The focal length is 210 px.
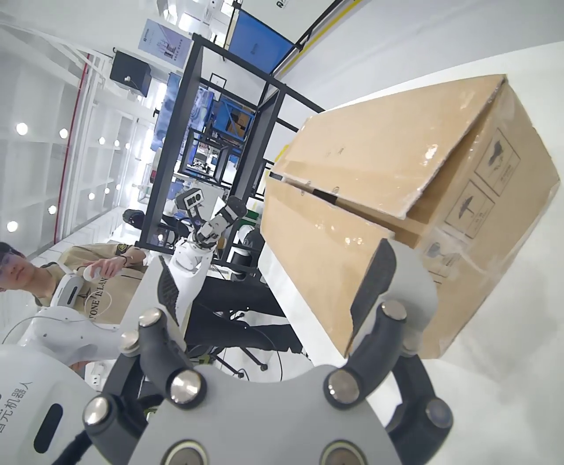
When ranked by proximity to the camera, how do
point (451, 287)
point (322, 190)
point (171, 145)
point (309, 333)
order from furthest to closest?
point (171, 145)
point (309, 333)
point (322, 190)
point (451, 287)

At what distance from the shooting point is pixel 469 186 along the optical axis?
0.462ft

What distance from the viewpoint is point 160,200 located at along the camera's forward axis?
0.83m

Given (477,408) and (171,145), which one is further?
(171,145)

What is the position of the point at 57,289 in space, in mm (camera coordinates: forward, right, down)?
(737, -810, 208)

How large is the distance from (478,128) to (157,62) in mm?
3923

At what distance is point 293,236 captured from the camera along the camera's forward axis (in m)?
0.29

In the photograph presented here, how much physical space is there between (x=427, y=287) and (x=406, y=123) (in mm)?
167

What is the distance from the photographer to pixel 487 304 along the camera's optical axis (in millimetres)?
221

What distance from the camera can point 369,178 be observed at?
188mm

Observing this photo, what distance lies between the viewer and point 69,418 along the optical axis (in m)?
0.28

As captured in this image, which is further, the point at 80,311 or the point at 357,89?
the point at 357,89

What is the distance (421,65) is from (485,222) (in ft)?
4.67

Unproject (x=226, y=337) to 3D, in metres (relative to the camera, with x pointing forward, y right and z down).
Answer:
(0.916, -0.219, 0.456)

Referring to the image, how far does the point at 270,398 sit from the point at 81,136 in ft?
18.53

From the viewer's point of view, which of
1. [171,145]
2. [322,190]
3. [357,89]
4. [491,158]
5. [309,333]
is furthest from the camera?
[357,89]

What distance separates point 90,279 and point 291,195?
2.951ft

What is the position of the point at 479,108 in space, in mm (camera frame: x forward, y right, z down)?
(129, 137, -84)

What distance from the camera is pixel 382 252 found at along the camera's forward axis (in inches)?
3.72

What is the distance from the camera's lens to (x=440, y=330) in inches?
8.37

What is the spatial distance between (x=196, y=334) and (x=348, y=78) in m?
2.10

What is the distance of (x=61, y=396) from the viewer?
291 mm
